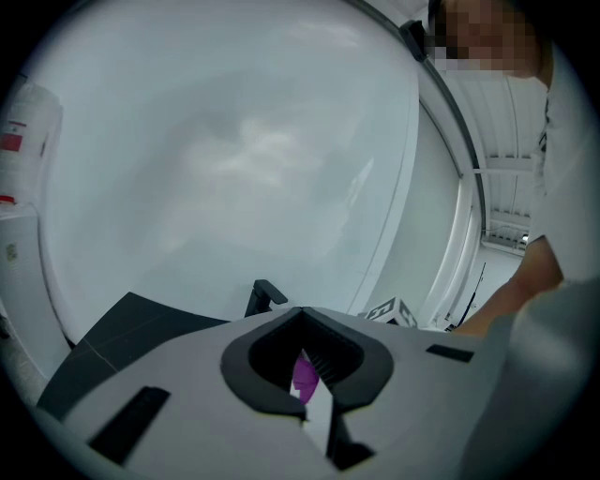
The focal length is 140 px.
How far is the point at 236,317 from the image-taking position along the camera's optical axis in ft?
1.306

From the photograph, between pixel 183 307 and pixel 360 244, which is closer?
pixel 183 307

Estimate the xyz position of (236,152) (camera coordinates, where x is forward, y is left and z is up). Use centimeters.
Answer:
(30.4, 15.9, 22.0)

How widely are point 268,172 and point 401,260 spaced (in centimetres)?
104.9

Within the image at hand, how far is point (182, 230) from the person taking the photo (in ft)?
0.976

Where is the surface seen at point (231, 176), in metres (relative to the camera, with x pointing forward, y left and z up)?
(0.314, 0.172, 0.158)

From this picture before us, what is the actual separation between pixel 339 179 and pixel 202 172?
1.263 feet

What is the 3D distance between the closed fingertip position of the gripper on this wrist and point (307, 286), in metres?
0.364

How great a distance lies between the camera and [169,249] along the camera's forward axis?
11.51 inches

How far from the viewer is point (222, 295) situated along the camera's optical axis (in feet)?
1.205

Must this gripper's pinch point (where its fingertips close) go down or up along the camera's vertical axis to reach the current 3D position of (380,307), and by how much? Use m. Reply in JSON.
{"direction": "down", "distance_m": 0.048}

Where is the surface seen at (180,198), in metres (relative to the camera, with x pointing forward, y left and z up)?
(0.280, 0.296, 0.103)

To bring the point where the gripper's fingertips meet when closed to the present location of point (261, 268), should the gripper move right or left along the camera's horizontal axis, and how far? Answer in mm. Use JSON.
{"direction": "left", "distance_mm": 120}

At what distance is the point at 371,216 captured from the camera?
492 mm

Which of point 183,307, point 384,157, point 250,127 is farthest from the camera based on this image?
point 384,157

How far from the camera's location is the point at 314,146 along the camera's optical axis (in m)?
0.366

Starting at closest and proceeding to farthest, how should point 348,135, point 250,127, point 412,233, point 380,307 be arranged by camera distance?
point 380,307 < point 250,127 < point 348,135 < point 412,233

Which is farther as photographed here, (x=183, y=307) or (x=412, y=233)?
(x=412, y=233)

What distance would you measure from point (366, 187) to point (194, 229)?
0.544 m

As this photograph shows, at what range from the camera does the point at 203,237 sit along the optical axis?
1.053ft

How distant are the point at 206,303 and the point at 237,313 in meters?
0.100

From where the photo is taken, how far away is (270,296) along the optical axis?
0.317m

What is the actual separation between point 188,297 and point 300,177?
1.551 ft

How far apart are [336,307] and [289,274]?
26.5 cm

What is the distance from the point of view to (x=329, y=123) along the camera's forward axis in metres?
0.363

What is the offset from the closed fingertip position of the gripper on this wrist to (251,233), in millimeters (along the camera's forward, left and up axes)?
(252, 137, 70)

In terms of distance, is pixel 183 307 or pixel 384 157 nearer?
pixel 183 307
